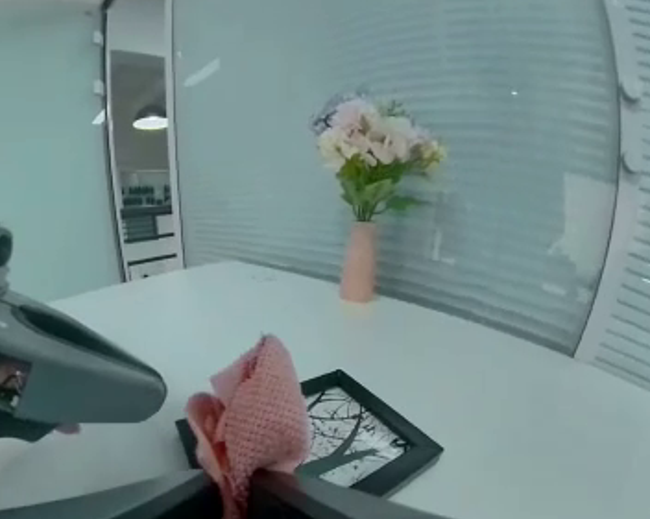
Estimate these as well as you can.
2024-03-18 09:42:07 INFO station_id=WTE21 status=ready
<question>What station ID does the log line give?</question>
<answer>WTE21</answer>
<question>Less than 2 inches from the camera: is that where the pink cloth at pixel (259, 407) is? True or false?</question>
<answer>false</answer>
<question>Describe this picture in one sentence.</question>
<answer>A gripper holds a pink cloth over a black picture frame lying on a white table, with a vase of flowers standing near a glass partition behind it.</answer>
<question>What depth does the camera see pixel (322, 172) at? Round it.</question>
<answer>Roughly 23 inches from the viewpoint.</answer>
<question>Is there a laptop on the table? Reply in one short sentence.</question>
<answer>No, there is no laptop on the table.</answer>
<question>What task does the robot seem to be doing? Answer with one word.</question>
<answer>Wiping</answer>
